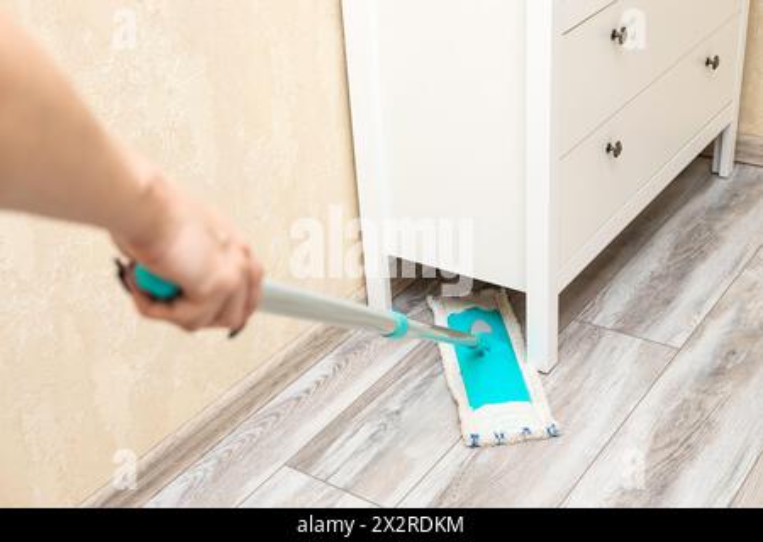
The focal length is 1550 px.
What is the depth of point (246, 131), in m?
2.895
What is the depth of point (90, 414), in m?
2.754
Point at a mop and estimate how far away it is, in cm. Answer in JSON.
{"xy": [462, 344], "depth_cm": 302.9}
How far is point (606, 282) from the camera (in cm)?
341.4
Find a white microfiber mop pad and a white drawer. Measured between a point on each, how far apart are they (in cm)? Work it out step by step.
White microfiber mop pad: at (502, 414), depth ~ 297.1 cm
White drawer: at (643, 139), depth ~ 326.8 cm
Difference across the image ~ 63.7 cm
Depth difference = 326.8 - 297.1 = 29.7 cm
Straight-line distance = sqrt(difference across the image**2 + depth difference**2) = sqrt(63.7**2 + 29.7**2) = 70.3 cm
